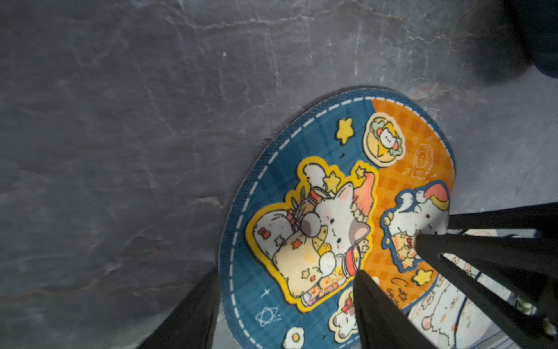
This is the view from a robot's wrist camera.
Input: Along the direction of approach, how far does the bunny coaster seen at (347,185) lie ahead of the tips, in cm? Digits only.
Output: 3.4
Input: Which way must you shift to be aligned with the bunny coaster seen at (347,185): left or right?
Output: right
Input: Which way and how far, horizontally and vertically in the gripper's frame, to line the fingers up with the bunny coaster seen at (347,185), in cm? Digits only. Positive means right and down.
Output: (3.9, -3.1)
